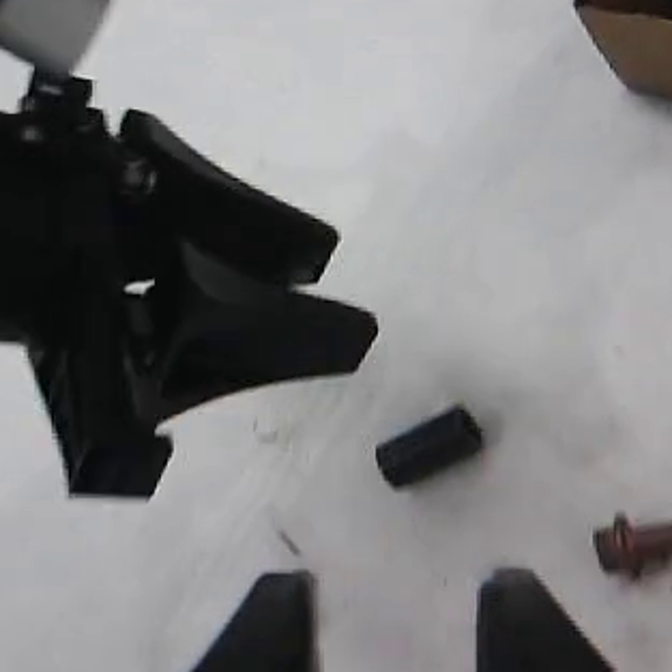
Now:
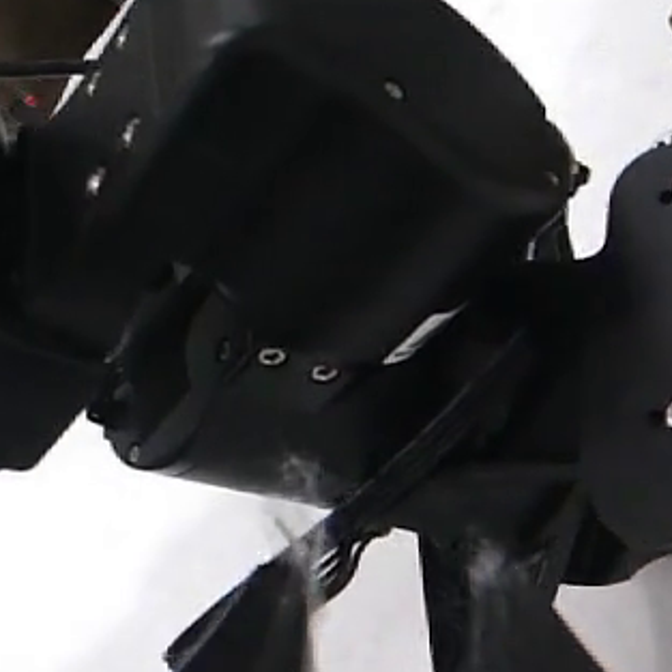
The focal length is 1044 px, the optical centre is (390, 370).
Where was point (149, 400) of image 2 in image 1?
moved
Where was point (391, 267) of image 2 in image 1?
moved
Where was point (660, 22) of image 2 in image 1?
out of view
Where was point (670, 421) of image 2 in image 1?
hidden
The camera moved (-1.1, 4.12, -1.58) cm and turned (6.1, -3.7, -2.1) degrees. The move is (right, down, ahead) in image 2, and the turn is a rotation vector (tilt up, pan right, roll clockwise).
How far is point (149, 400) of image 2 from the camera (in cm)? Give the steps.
Match in image 1: it moved, so can't triangulate
Depth ≈ 19.6 cm
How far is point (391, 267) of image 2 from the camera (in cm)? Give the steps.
Match in image 1: it moved, so can't triangulate
Depth ≈ 16.4 cm
